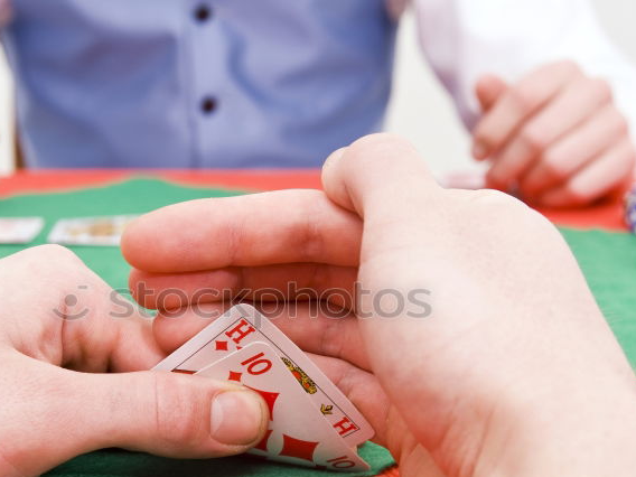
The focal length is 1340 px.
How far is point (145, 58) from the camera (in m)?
0.829
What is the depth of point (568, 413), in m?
0.340
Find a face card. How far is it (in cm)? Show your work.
Location: (287, 351)
Edge pixels: (204, 330), (372, 429)
Apparent size = √((372 − 204)² + (429 − 330)²) = 195 px
Real size ≈ 6.0 cm
Depth = focal length × real size / apparent size = 1340 × 6.0 / 195 = 41.2 cm
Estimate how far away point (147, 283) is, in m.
0.439
